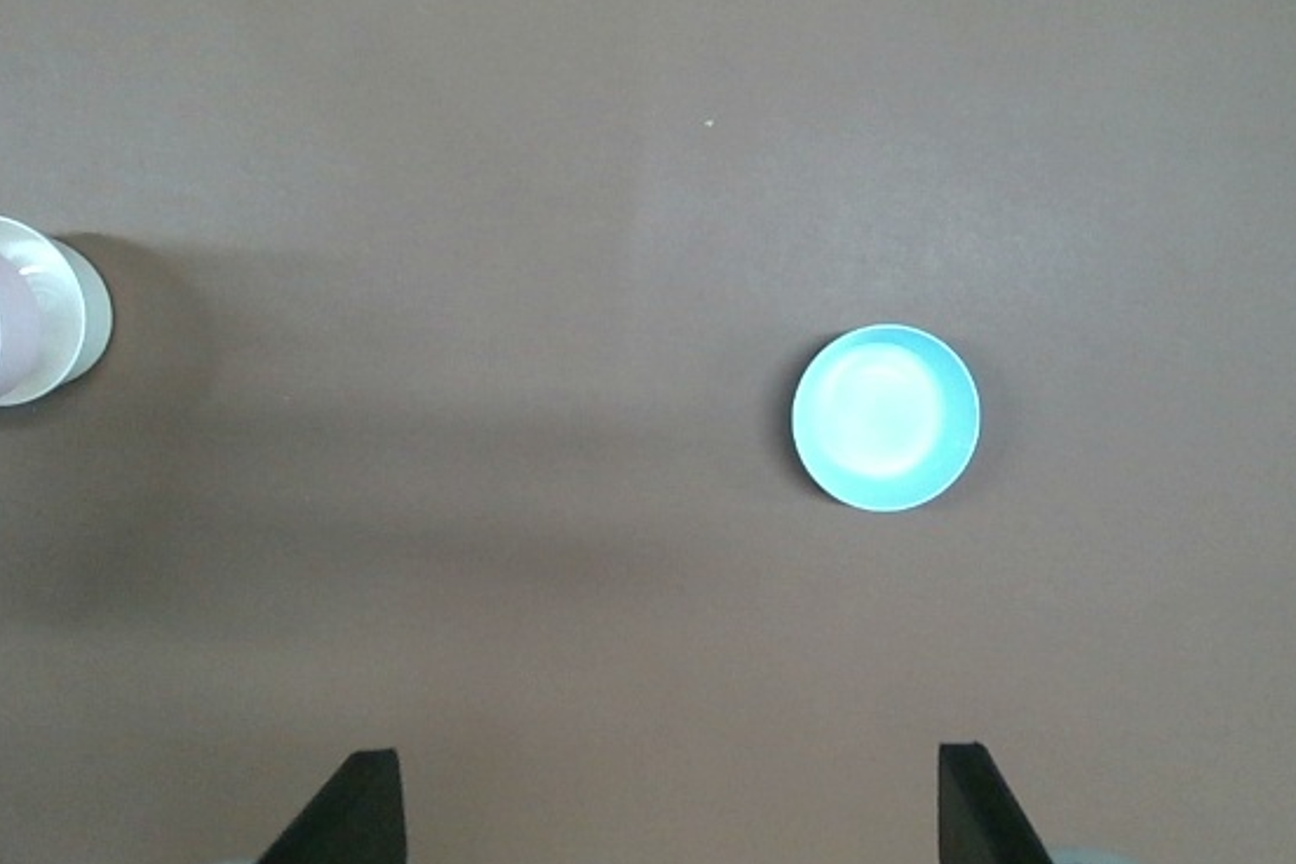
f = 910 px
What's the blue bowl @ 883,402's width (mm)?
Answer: About 122 mm.
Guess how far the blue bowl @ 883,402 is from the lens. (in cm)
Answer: About 61.0 cm.
